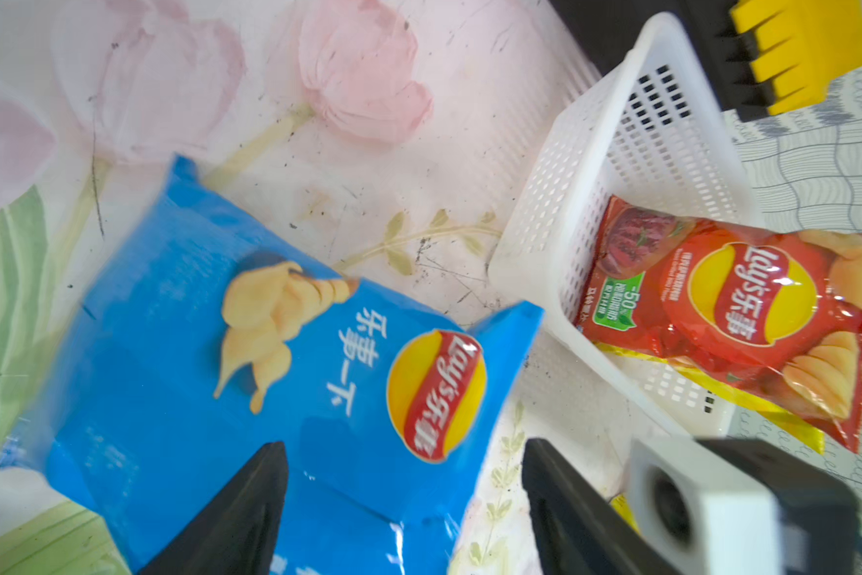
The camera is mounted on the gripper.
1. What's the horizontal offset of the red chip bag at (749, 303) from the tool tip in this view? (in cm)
right by 28.1
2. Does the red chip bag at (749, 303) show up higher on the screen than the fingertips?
yes
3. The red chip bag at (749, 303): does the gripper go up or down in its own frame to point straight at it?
down
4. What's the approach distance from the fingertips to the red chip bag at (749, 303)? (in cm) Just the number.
16.8
